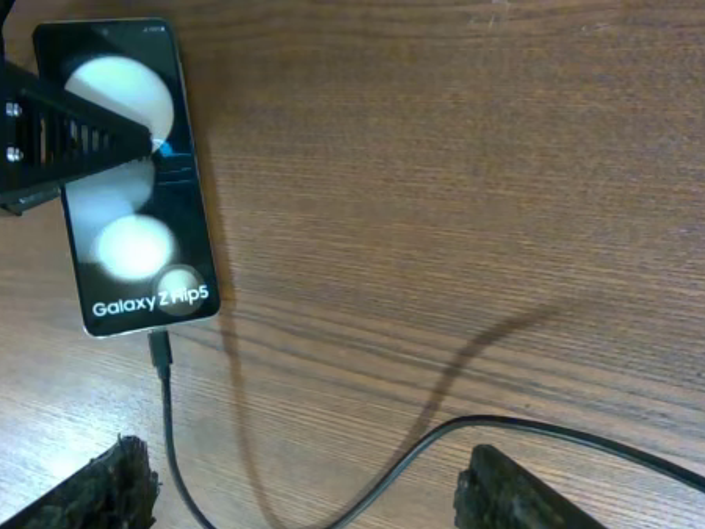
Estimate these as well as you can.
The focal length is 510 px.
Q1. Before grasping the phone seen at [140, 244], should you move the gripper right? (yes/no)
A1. no

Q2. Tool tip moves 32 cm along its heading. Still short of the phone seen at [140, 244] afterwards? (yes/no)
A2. no

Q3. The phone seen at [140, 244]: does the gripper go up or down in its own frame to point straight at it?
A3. down

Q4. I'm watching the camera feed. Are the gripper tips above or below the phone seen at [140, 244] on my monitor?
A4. below

